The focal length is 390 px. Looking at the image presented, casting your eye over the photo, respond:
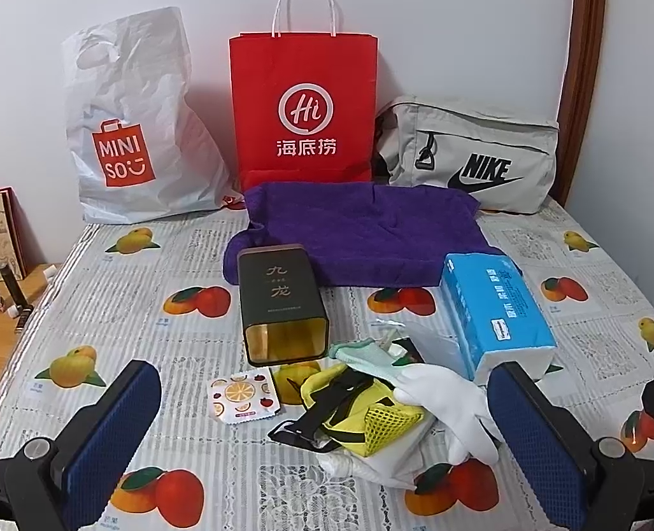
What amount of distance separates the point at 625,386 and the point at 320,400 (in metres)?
0.359

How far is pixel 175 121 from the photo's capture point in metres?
0.485

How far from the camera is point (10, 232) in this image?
0.667 metres

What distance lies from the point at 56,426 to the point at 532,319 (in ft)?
1.609

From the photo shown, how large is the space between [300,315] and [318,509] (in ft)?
0.572

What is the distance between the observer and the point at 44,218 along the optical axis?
71.7cm

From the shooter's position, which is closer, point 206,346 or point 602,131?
point 206,346

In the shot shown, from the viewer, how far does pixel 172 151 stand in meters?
0.503

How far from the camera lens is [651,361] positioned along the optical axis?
0.371 m

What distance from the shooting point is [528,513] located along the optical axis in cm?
25.1

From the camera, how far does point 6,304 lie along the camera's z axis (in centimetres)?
62.6

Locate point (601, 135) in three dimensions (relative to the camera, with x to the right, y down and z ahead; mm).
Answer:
(610, -281, 676)

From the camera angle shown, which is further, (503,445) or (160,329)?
(160,329)

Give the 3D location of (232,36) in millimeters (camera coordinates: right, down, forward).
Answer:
(-167, -400, 588)

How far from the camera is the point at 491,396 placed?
10.9 centimetres

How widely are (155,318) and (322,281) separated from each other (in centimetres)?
20.8

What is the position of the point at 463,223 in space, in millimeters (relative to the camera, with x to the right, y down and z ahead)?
(210, -63, 576)

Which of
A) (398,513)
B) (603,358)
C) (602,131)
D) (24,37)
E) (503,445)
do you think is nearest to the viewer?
(398,513)

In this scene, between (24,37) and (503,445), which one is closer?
(503,445)

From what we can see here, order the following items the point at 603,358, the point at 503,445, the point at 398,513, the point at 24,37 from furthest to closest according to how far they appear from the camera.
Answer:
the point at 24,37, the point at 603,358, the point at 503,445, the point at 398,513

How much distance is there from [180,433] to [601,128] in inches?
36.93

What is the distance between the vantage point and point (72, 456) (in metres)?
0.063

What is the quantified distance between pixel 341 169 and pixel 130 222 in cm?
36.4
